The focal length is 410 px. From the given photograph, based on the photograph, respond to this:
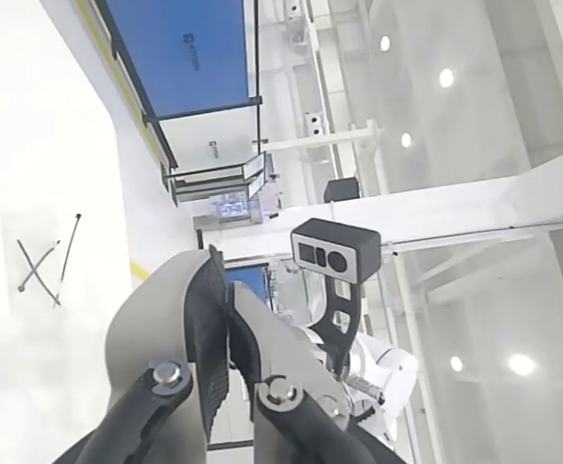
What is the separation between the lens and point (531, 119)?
9.257 ft

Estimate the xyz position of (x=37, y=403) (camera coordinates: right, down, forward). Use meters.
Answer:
(-0.229, 0.161, 0.338)

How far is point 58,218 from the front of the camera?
44.0 cm

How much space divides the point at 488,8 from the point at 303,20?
1.855 metres

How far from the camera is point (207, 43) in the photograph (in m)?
2.142

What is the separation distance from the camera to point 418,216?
248.0cm

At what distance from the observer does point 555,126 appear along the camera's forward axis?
2.677m

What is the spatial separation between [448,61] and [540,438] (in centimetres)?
267.1

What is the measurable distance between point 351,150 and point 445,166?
1.099m

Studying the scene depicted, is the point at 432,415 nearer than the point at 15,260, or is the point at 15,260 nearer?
the point at 15,260

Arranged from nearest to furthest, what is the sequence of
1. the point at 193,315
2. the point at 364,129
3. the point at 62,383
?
the point at 193,315 < the point at 62,383 < the point at 364,129

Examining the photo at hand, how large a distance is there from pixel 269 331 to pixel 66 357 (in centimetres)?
41.0

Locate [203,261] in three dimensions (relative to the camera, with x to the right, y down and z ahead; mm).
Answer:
(-22, 8, 109)

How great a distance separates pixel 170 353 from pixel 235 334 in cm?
2.0

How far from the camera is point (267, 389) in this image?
0.085m

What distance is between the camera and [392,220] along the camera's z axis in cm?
247.7

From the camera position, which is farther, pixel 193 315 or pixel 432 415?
pixel 432 415

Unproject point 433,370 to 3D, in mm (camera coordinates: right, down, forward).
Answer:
(1315, 1274, 3942)

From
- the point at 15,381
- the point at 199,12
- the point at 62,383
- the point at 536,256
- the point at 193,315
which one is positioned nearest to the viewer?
the point at 193,315

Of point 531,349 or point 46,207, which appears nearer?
point 46,207

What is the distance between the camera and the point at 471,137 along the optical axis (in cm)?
324.2

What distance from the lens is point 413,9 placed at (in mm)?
3709
